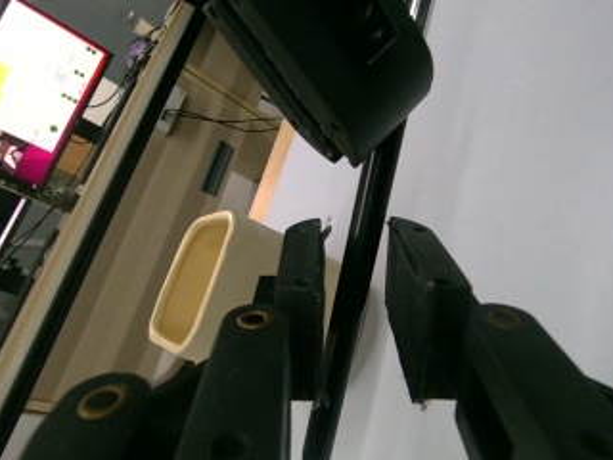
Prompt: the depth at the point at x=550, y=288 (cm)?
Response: 19 centimeters

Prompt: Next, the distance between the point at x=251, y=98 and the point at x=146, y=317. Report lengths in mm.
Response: 909 millimeters

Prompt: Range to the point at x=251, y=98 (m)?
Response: 1.65 meters

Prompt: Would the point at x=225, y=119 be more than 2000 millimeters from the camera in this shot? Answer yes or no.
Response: no

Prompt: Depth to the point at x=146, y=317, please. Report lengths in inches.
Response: 54 inches

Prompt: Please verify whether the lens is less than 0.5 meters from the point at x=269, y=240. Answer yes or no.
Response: yes

